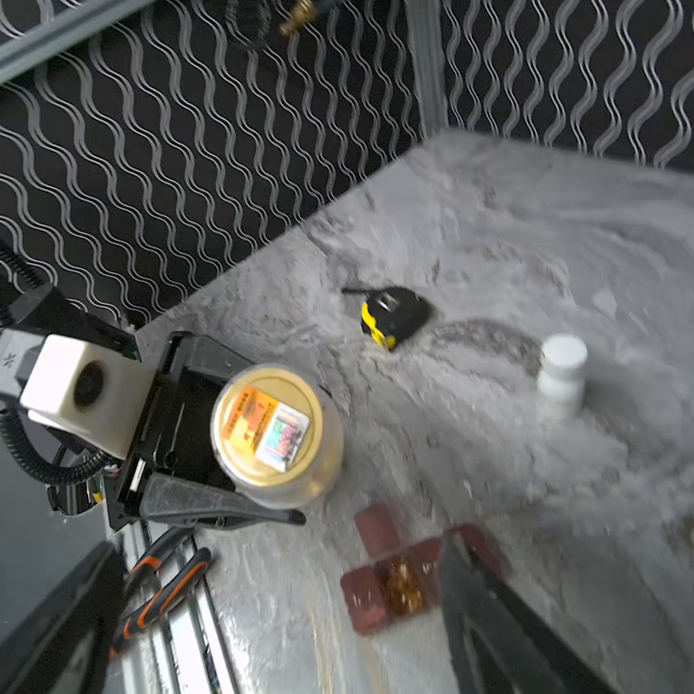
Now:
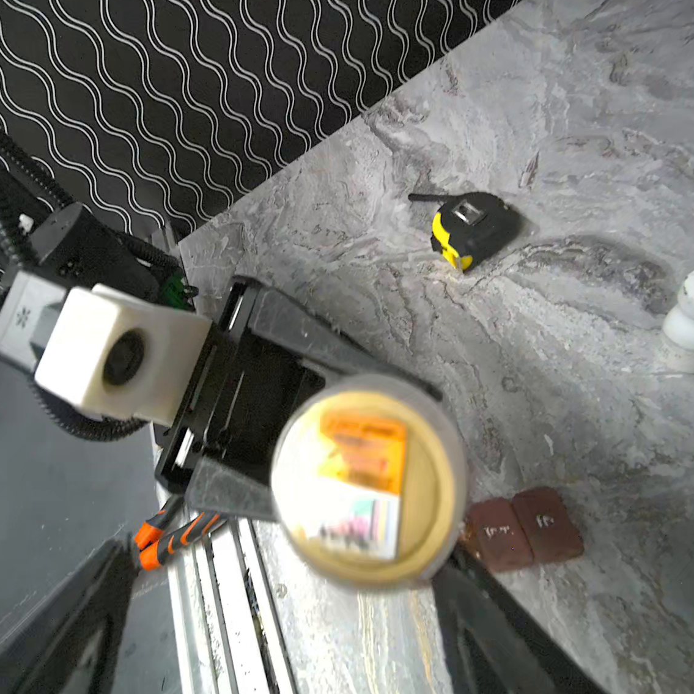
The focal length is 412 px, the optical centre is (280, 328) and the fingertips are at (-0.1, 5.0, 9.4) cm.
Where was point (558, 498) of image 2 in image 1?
[478, 533]
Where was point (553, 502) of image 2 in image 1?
[476, 538]
